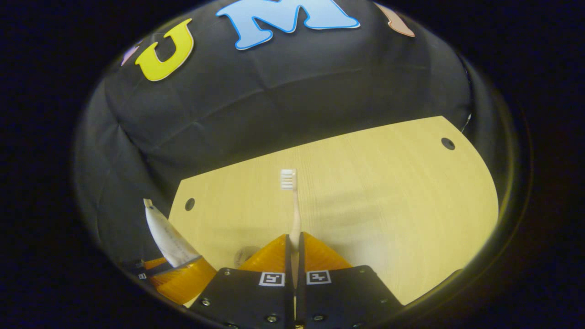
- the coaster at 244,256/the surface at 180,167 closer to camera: The coaster at 244,256
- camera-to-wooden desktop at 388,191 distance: 25.8 cm
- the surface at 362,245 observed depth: 21.4 cm
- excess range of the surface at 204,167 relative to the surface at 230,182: 24.3 cm
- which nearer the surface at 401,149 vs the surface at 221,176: The surface at 401,149
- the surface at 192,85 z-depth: 33.6 cm
